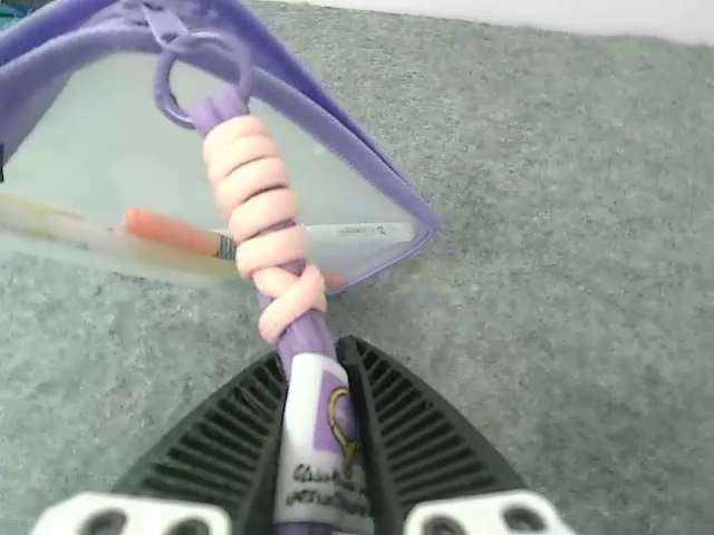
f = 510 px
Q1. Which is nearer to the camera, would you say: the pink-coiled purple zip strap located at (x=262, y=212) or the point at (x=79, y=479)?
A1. the pink-coiled purple zip strap located at (x=262, y=212)

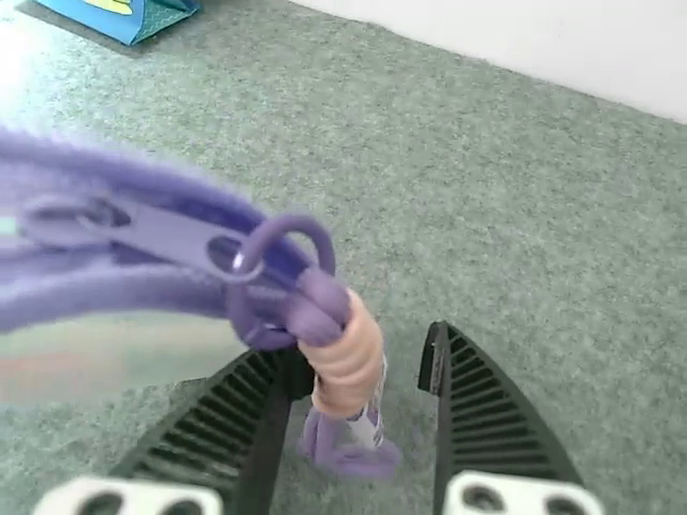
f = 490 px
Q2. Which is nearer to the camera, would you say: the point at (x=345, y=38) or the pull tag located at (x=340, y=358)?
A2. the pull tag located at (x=340, y=358)

